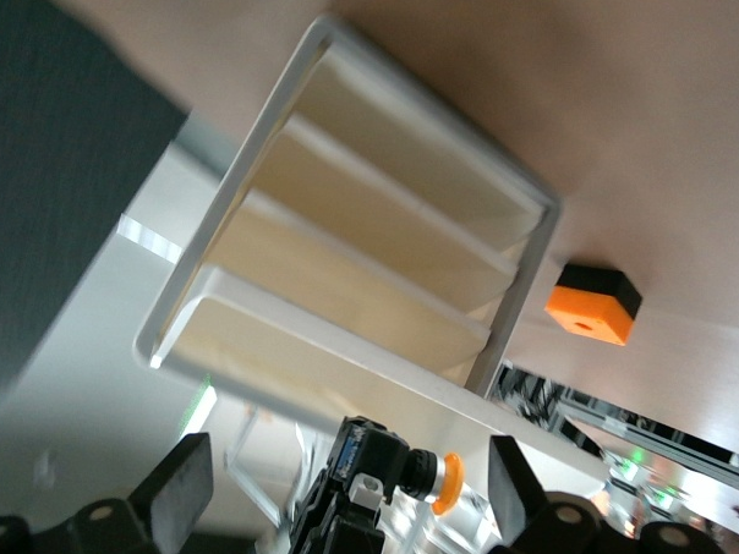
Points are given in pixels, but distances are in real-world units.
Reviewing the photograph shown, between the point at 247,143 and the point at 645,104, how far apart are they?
0.889ft

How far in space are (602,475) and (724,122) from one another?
267mm

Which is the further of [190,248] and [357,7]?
[357,7]

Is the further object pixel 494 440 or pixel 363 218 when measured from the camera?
pixel 363 218

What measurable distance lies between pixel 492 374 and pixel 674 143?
23.4 centimetres

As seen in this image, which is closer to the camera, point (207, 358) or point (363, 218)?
point (207, 358)

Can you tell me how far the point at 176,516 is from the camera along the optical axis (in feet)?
0.41

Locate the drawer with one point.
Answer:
[304,351]

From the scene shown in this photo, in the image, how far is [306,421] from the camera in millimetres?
366

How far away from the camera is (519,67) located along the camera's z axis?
32.9cm

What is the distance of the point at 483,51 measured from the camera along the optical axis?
33.2 cm

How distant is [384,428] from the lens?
321mm

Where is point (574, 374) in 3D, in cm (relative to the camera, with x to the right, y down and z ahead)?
(51.1, 24.4, 116.6)

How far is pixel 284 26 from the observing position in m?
0.42

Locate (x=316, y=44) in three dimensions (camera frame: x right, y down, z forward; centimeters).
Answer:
(-4.1, -17.8, 36.4)

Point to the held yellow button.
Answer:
(449, 482)

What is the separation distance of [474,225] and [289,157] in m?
0.19

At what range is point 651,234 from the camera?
0.43 meters

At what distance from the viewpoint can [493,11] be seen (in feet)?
0.97
